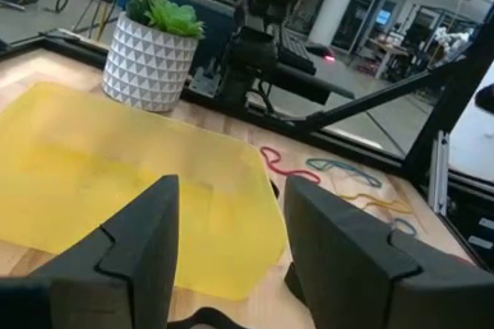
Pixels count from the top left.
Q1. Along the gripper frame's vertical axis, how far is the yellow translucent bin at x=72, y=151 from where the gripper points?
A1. Down 9.2cm

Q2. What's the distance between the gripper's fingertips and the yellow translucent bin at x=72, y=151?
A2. Approx. 27.7cm

